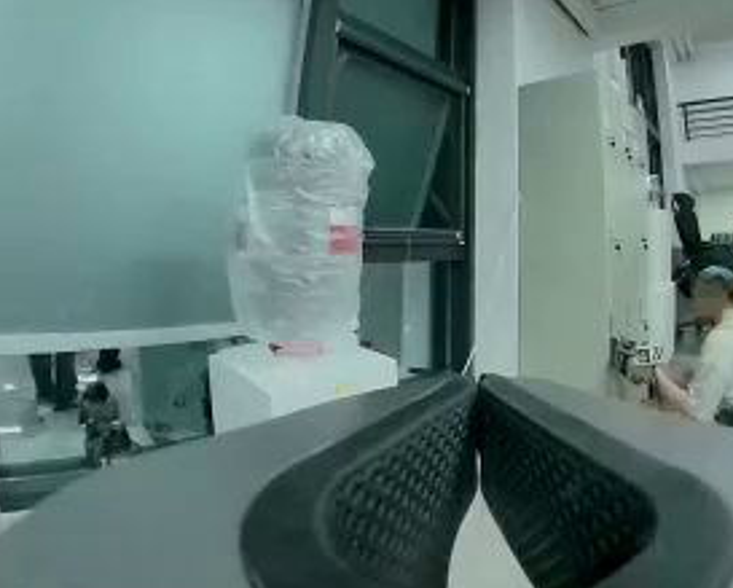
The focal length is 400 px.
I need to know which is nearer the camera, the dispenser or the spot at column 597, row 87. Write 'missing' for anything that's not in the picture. The dispenser.
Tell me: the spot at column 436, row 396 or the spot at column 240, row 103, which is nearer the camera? The spot at column 436, row 396.
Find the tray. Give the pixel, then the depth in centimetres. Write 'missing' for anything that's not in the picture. missing
